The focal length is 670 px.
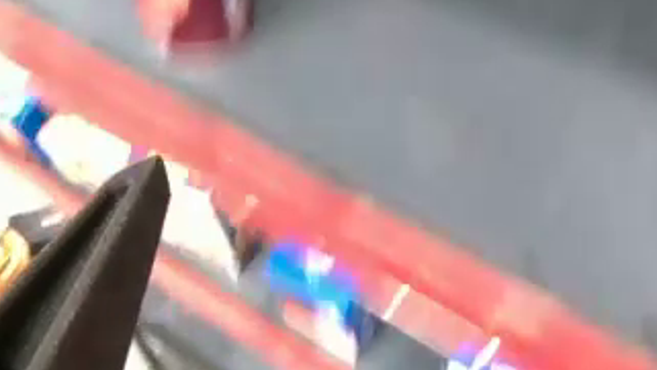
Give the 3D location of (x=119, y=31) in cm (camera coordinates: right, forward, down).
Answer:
(-12.5, 42.5, -9.3)

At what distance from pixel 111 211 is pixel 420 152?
0.26 metres

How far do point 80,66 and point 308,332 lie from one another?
0.36m

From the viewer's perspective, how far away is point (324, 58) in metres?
0.40

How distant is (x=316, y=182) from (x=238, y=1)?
11.7cm

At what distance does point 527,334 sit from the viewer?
322mm

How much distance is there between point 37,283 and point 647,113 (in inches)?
13.52

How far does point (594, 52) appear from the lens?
15.01 inches

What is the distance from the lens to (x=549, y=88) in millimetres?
372

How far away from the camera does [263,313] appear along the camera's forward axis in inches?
27.63

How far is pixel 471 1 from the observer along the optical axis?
1.347 feet

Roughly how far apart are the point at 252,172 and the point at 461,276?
0.415 feet

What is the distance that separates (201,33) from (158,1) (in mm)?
35

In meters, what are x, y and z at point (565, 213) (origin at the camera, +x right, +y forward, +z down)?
(0.123, 0.334, 0.015)

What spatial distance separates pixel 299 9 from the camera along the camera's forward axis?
0.42 metres

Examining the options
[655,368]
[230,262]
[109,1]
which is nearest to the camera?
[655,368]

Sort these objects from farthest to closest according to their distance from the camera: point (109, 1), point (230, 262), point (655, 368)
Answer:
point (230, 262)
point (109, 1)
point (655, 368)

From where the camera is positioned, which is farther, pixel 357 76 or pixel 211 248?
pixel 211 248

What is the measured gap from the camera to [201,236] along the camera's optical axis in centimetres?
70.6

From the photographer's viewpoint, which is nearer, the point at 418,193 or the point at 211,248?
the point at 418,193

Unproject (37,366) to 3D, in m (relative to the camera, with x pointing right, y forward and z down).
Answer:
(-0.034, 0.081, 0.021)

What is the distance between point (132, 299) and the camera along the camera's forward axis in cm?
11.0
